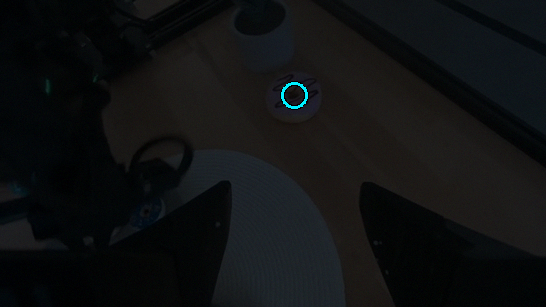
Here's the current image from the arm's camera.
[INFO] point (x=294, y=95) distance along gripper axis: 31 cm
